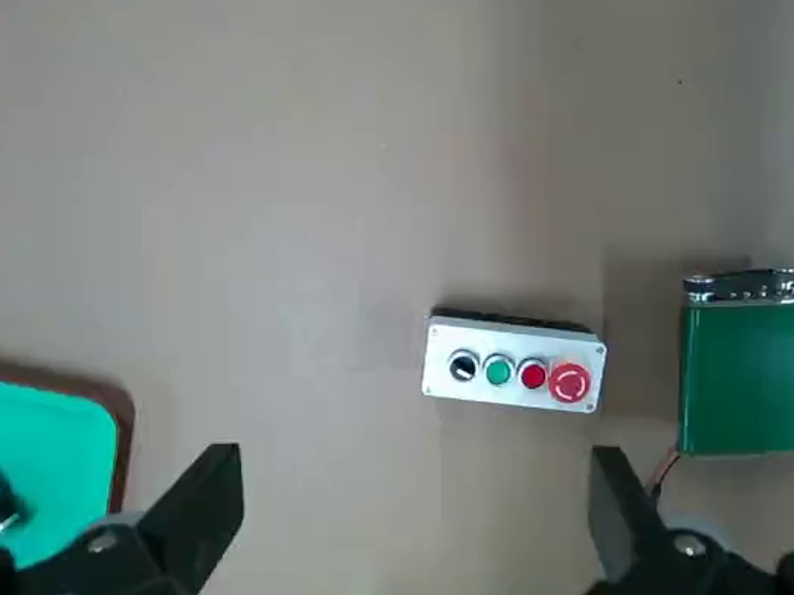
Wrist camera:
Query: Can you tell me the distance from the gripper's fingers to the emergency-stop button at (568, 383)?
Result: approx 16.3 inches
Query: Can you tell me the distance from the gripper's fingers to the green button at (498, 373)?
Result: approx 16.0 inches
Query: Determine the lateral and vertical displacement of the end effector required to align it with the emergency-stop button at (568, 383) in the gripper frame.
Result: 4.3 inches right, 4.3 inches down
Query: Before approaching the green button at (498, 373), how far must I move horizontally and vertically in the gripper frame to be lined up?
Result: 1.8 inches right, 4.0 inches down
